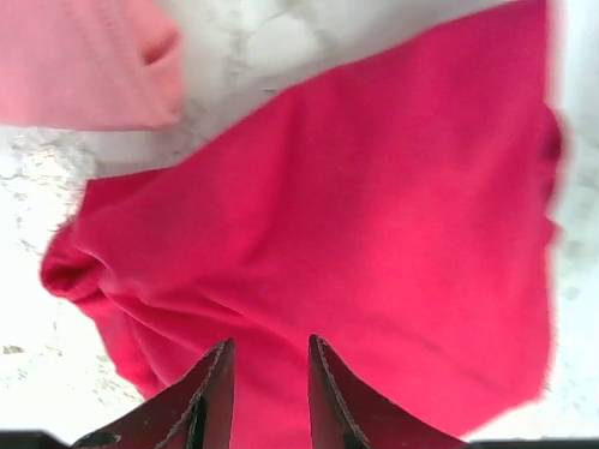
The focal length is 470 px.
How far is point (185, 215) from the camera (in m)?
0.173
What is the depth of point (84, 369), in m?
0.223
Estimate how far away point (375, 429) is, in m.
0.081
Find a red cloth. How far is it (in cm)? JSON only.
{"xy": [364, 216], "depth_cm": 18.7}
